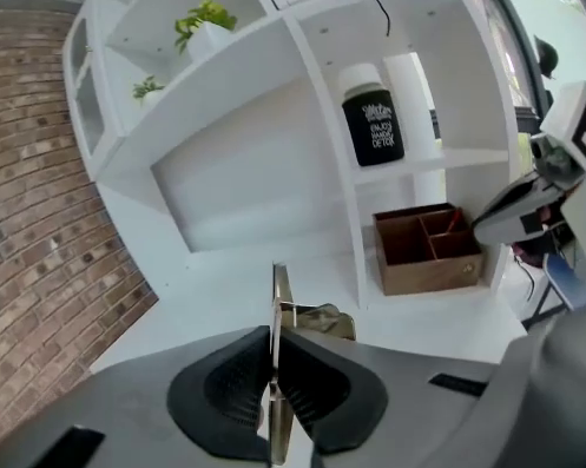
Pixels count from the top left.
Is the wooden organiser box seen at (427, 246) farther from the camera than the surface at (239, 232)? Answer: no
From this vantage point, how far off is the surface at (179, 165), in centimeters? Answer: 61.1 centimeters from the camera.
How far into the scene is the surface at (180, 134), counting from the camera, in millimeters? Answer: 441 millimeters.
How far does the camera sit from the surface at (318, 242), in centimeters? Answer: It's roughly 54.4 centimeters from the lens.
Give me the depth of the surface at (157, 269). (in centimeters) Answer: Looks like 54.7 centimeters.
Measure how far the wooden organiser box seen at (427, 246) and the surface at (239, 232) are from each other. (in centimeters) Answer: ~60.5 centimeters
